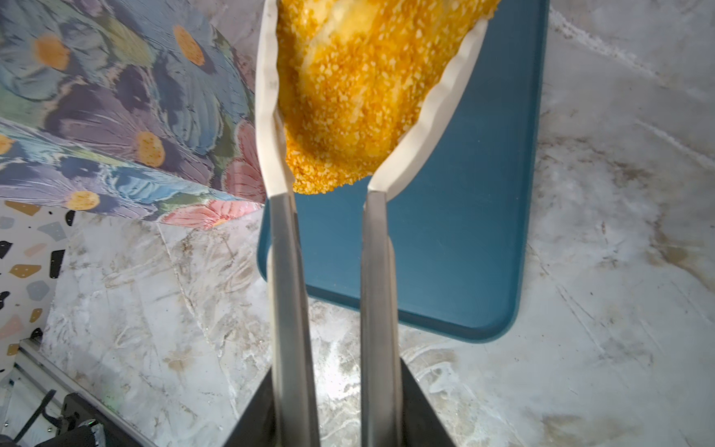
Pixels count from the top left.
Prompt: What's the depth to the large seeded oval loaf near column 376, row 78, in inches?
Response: 4.0 inches

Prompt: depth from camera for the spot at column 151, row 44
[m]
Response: 0.217 meters

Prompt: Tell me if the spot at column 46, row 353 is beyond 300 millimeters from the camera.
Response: Yes

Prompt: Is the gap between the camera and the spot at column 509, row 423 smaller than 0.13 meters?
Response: No

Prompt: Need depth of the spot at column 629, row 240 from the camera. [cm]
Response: 22.5 centimeters

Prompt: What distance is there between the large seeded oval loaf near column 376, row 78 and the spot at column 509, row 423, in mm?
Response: 266 millimeters

